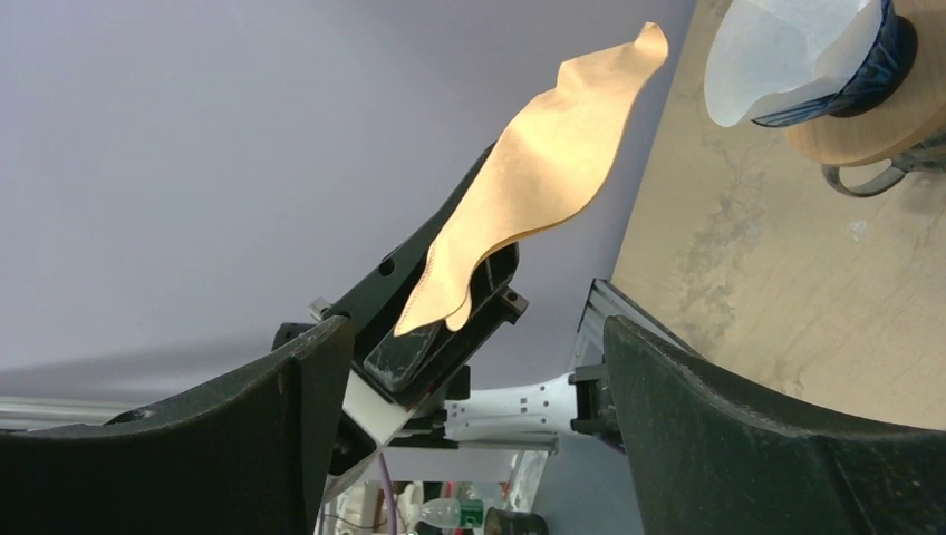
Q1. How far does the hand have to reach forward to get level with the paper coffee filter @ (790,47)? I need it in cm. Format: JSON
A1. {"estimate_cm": 19.4}

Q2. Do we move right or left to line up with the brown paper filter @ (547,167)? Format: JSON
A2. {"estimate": "right"}

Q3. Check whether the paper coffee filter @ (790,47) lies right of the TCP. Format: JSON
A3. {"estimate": true}

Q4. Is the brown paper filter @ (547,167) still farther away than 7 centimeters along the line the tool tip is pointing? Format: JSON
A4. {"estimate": false}

